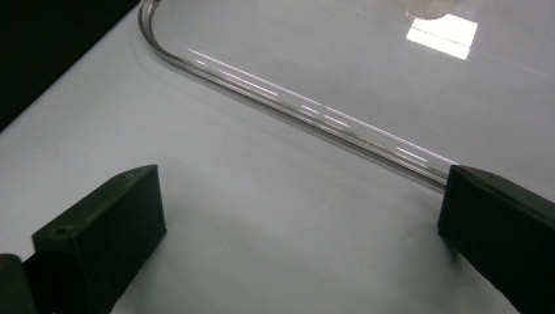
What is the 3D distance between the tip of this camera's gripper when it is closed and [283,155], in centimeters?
3.6

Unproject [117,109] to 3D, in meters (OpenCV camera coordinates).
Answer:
(-0.091, -0.027, 0.162)

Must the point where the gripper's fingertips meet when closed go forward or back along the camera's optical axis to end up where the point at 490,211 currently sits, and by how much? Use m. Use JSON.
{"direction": "back", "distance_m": 0.032}

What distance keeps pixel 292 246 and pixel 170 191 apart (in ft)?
0.21

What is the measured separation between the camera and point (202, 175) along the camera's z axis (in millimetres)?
144

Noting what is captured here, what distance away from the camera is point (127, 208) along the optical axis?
0.262 ft

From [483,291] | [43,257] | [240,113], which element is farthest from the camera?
[240,113]

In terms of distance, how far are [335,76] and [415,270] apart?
108 millimetres

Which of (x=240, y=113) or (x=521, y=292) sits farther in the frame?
(x=240, y=113)

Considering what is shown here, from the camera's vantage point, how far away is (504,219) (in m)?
0.08

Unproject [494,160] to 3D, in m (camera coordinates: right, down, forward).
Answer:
(0.109, 0.002, 0.142)

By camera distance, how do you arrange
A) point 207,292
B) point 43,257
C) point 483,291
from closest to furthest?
point 43,257 → point 483,291 → point 207,292

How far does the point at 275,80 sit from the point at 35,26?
5.15 inches

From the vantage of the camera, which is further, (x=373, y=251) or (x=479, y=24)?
(x=479, y=24)

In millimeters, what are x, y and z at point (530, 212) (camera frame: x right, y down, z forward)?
(62, 14, 69)

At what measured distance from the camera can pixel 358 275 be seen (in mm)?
124

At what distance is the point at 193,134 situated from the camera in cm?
15.4

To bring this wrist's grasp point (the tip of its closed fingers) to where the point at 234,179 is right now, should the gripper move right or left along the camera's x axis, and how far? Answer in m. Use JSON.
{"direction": "left", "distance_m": 0.030}

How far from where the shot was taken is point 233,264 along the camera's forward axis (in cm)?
12.7

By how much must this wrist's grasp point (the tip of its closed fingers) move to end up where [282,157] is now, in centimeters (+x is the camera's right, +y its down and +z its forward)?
(-0.6, -0.6, 3.4)

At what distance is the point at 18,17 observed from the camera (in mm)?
143

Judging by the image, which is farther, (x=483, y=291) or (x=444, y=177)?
(x=444, y=177)

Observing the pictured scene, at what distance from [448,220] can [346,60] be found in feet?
0.36

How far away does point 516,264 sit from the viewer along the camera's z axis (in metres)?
0.07

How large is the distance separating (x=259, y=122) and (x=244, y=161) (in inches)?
0.95

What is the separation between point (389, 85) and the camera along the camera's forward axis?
16.1 centimetres

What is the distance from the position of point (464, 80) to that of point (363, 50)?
0.06m
